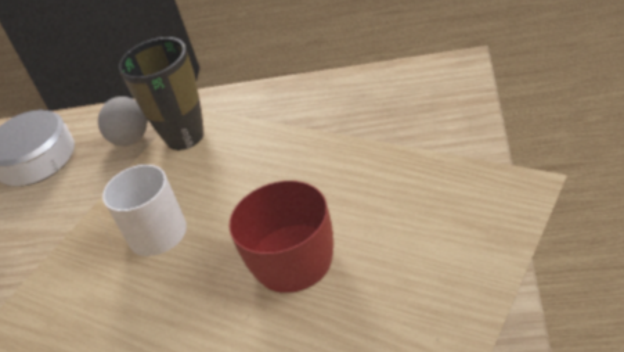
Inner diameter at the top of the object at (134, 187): 52 mm
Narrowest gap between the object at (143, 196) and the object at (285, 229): 70 mm
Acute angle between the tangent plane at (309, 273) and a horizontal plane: 80 degrees
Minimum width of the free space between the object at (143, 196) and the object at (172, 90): 72 mm
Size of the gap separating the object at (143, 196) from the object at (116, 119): 98 mm
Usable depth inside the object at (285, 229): 46 mm
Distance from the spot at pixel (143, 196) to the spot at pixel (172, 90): 99 mm
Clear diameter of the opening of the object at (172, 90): 60 mm
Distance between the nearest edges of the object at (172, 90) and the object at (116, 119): 11 mm
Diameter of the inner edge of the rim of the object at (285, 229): 74 mm
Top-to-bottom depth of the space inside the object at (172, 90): 94 mm
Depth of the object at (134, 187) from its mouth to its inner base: 51 mm
